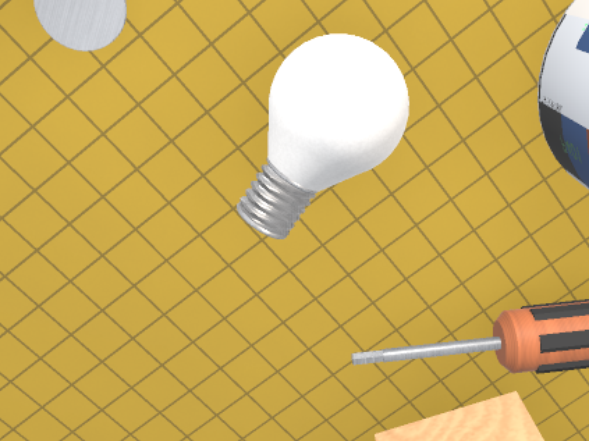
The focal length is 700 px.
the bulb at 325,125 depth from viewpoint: 17.0 centimetres
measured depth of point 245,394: 23.9 centimetres
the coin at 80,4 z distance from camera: 19.0 centimetres
